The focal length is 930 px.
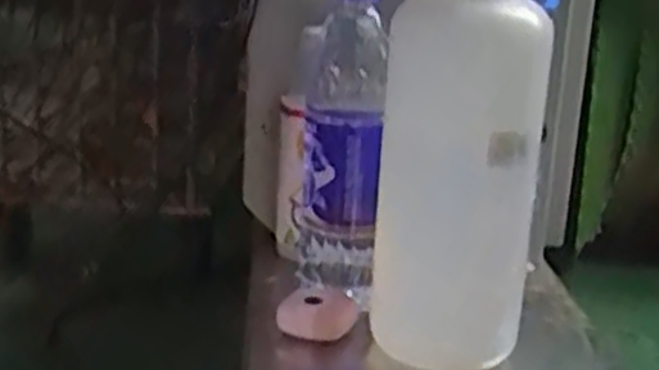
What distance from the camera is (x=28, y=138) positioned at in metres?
2.358

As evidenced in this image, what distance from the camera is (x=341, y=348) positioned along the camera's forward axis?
58.6cm

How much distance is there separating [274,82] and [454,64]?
0.709 ft

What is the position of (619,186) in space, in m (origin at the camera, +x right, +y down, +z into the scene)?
(0.247, 0.001, 0.802)

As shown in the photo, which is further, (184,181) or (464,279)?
(184,181)

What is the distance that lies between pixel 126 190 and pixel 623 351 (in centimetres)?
178.9

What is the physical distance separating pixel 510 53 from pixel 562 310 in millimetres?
238

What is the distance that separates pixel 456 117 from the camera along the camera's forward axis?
1.788ft

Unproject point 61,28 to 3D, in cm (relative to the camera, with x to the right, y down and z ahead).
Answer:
(-66.8, -38.8, 227.3)

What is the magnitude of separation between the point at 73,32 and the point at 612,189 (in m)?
1.750

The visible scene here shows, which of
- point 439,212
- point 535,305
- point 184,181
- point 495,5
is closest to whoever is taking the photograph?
point 495,5

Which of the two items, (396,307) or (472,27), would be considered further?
(396,307)

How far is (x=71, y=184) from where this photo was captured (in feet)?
7.690

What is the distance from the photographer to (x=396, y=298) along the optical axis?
61.2 centimetres

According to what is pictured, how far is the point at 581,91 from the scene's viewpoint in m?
0.717

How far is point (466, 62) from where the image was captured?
51.9 centimetres

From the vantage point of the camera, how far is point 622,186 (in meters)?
0.803

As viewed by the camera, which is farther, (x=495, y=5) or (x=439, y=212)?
(x=439, y=212)

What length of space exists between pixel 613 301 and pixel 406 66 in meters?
0.307

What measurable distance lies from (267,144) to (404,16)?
0.666 feet

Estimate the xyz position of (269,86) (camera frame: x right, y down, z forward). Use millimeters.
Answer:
(-47, -76, 719)

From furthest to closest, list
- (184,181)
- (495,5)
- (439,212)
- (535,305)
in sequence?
(184,181) > (535,305) > (439,212) > (495,5)

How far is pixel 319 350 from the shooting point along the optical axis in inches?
23.07
